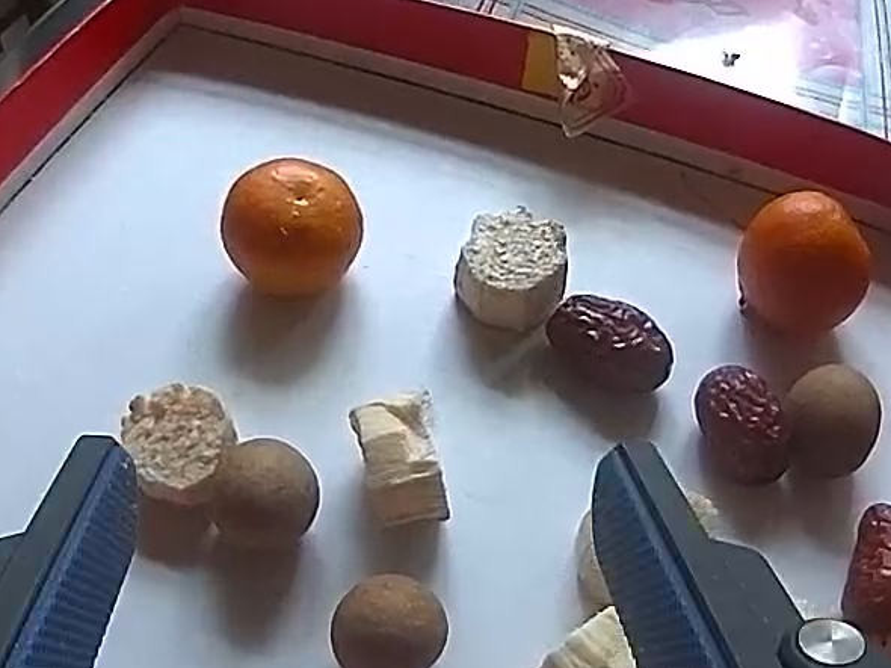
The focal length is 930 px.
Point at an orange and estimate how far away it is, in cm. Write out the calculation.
Pixel: (293, 222)
Edge pixels: (221, 226), (363, 226)
Size in the image = 363 - 221 = 142 px
Real size ≈ 3.3 cm
Depth = focal length * real size / size in the image = 930 * 3.3 / 142 = 21.6 cm
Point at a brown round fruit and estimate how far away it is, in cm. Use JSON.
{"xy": [385, 624], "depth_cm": 15.3}
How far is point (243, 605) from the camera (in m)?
0.178
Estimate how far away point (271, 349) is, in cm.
22.1
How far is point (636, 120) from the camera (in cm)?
26.3
